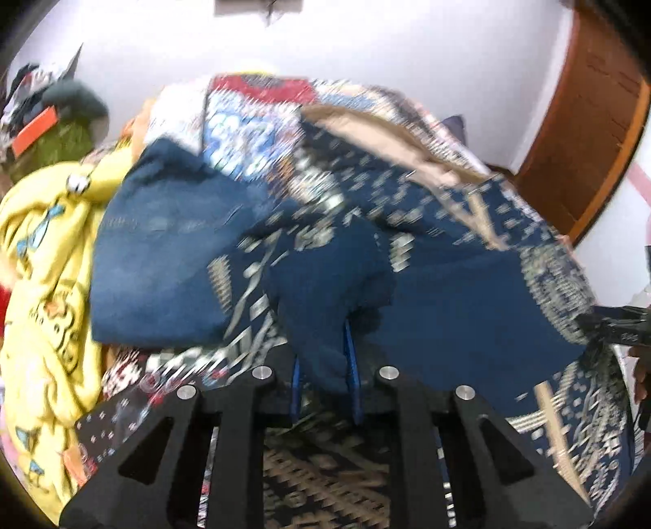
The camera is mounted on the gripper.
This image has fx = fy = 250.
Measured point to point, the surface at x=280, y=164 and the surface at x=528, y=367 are 406mm apart.
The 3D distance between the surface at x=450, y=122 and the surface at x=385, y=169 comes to 1389mm.
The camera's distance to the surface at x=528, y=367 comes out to 147mm.
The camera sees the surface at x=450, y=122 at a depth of 1215mm.
